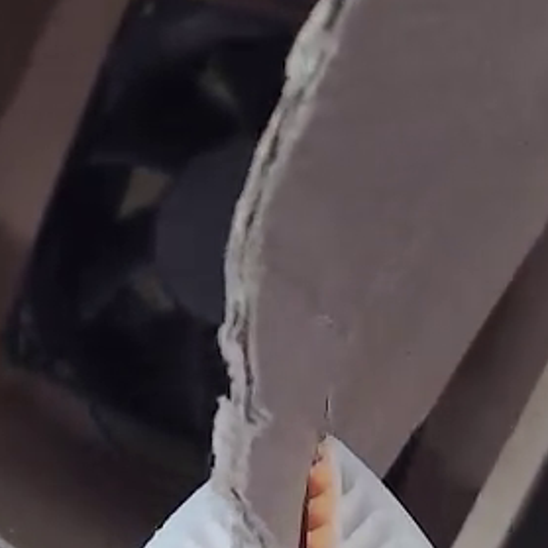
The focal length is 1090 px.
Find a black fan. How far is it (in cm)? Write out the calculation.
Position in the image: (118, 305)
Edges: (100, 424), (200, 0)
Size in the image = √((200 - 100)² + (424 - 0)²) = 436 px
Physical size ≈ 10.0 cm
Distance from the camera = focal length × physical size / size in the image = 1090 × 10.0 / 436 = 25.0 cm
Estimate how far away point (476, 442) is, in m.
0.237
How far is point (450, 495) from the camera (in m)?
0.237
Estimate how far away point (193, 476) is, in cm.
25.0
